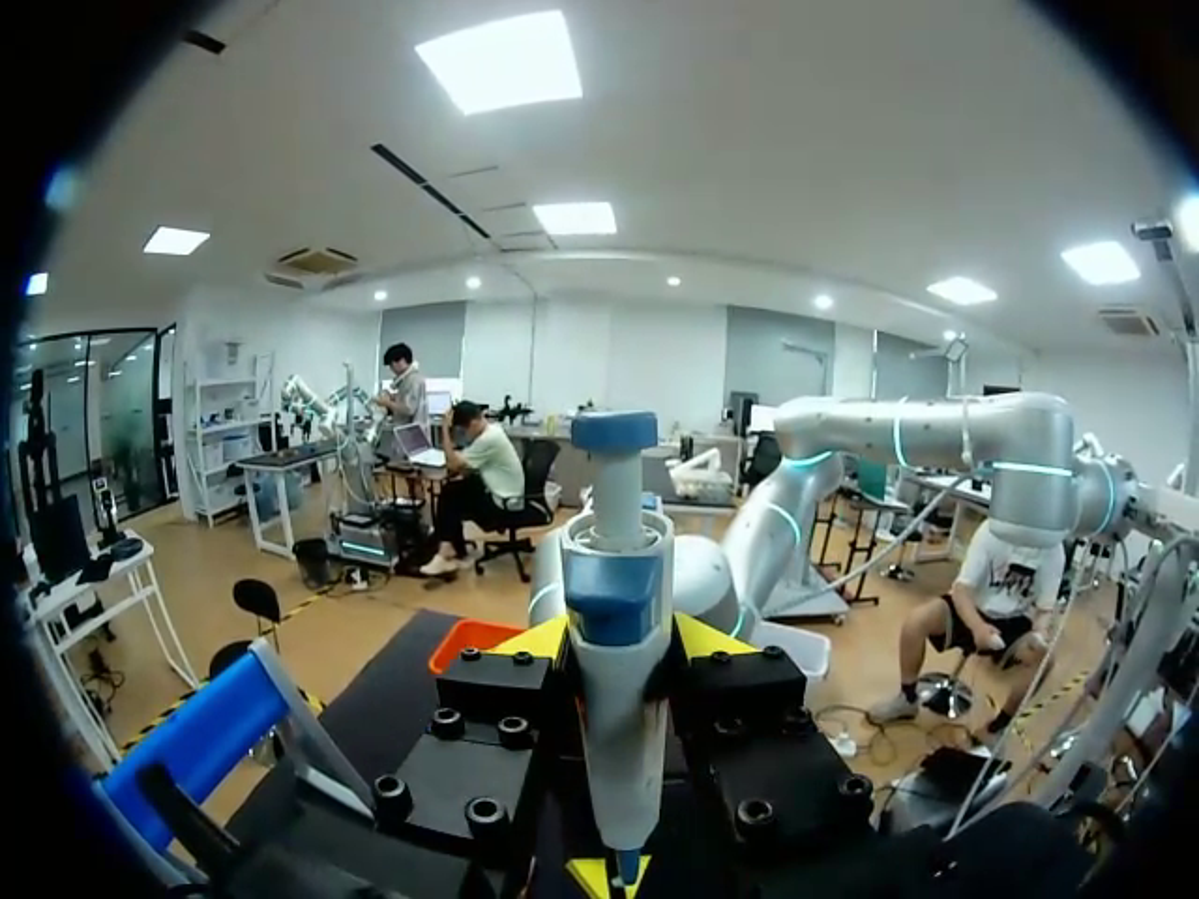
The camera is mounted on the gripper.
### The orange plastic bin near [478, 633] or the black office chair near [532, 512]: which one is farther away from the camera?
the black office chair

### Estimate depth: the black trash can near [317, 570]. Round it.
78 inches

